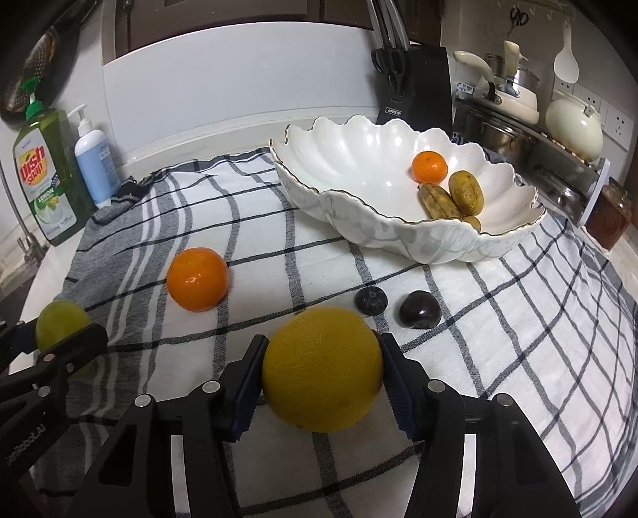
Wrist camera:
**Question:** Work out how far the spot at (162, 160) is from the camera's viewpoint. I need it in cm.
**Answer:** 32.8 cm.

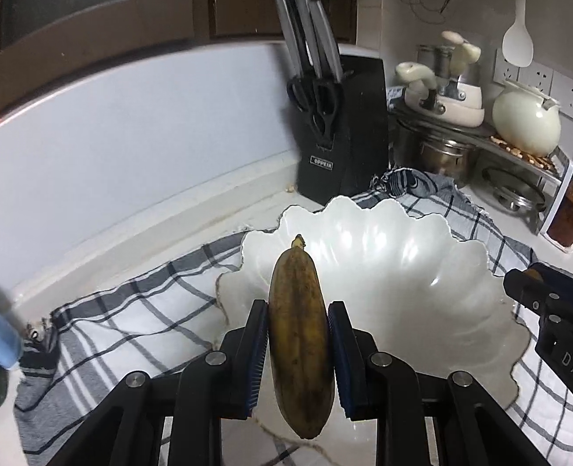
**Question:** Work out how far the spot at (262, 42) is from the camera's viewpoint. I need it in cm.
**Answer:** 32.5 cm.

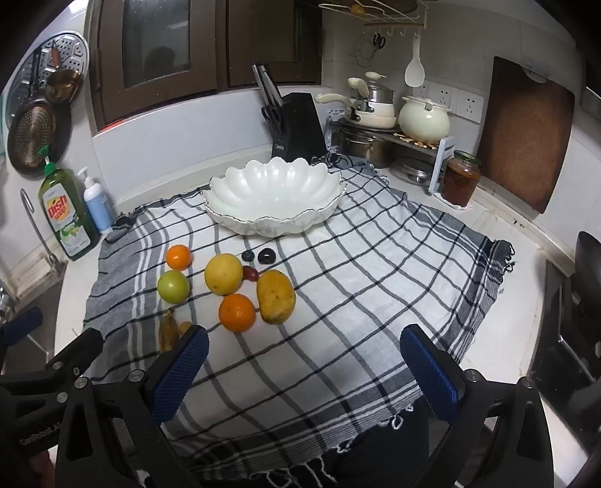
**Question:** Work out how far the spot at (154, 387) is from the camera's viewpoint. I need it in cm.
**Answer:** 5.7 cm.

